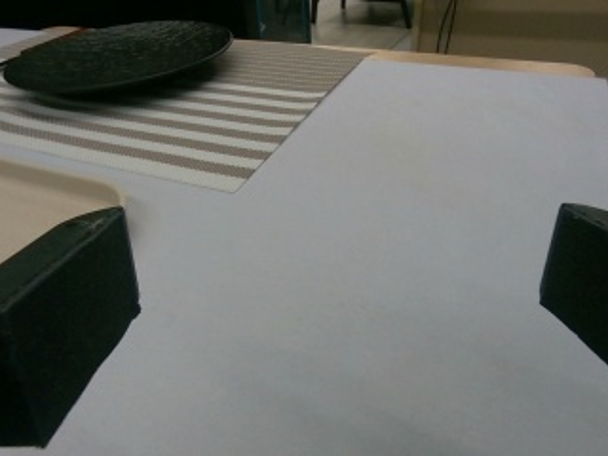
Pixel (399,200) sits 22.0 cm from the camera.
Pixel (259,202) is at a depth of 22.7 cm.
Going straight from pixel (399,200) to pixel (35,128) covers 28.3 cm.
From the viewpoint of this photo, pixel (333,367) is 14.8 cm away.
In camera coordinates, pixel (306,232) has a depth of 20.5 cm.
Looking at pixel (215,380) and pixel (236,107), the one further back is pixel (236,107).
